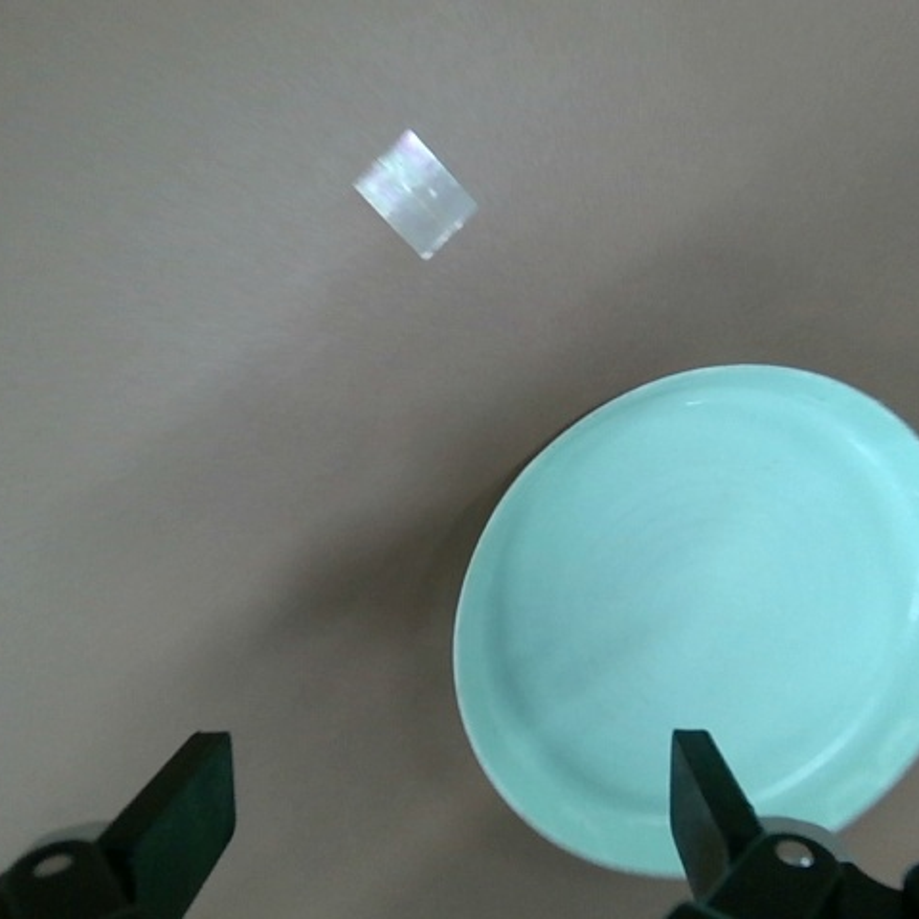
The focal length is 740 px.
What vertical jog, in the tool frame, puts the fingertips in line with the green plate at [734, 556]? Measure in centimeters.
up: 2.5
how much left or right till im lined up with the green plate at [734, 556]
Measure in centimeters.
right: 8.9
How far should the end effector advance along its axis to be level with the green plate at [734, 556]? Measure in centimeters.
8.8
